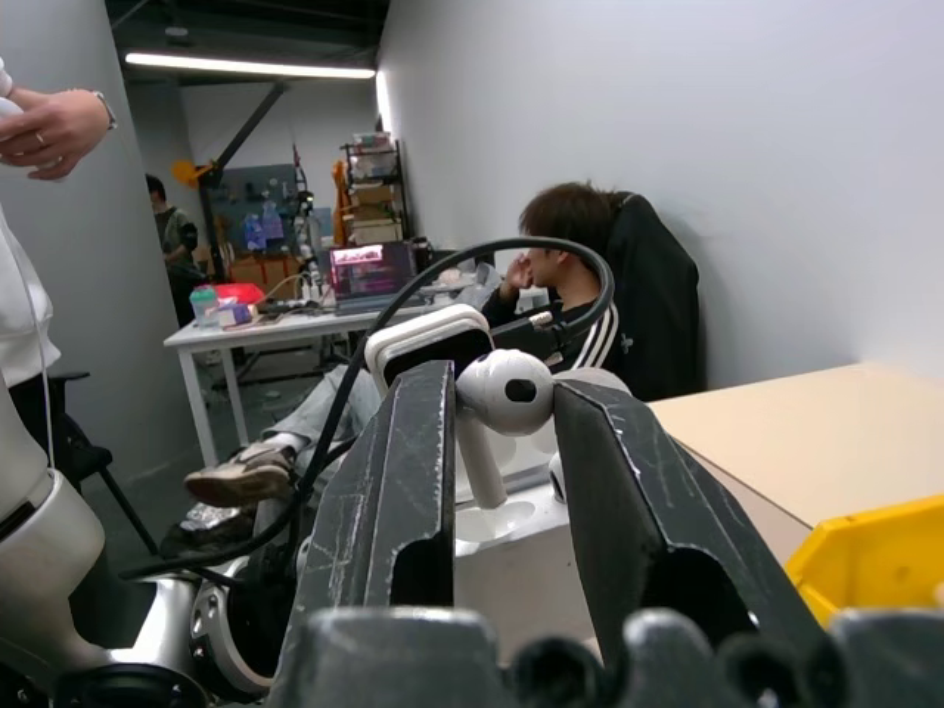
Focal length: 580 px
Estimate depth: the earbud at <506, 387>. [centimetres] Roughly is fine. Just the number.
10
